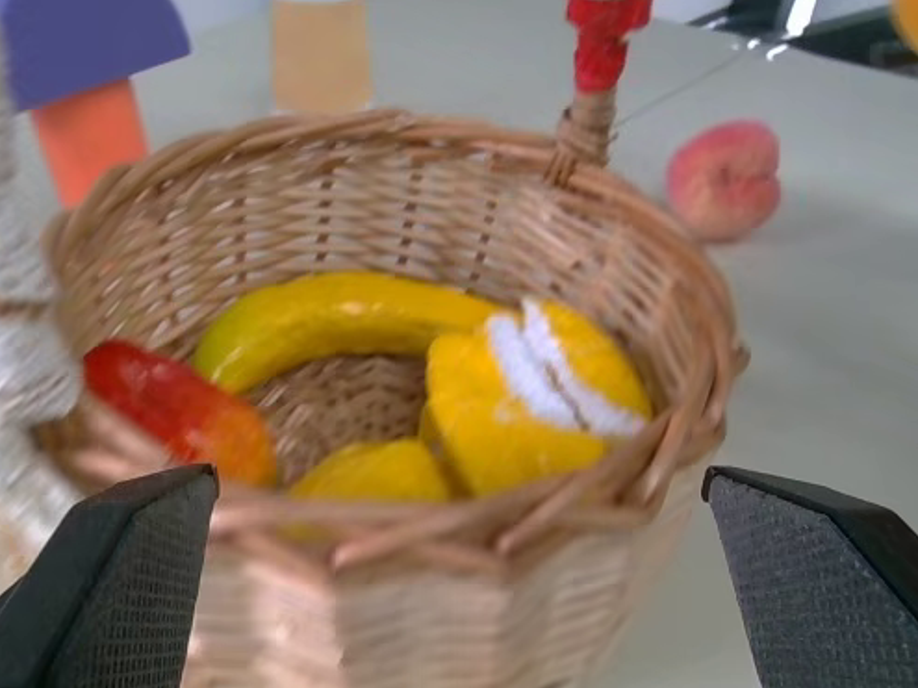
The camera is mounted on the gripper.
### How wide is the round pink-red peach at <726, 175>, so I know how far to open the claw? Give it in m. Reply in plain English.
The span of the round pink-red peach at <726, 175> from edge to edge is 0.057 metres.

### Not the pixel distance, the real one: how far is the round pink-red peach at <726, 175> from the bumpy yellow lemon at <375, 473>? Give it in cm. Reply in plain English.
As the crow flies, the round pink-red peach at <726, 175> to the bumpy yellow lemon at <375, 473> is 27.6 centimetres.

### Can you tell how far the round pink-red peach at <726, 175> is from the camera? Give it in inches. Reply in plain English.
The round pink-red peach at <726, 175> sits 14.7 inches from the camera.

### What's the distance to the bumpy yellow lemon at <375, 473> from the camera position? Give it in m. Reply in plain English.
Measured from the camera, the bumpy yellow lemon at <375, 473> is 0.219 metres away.

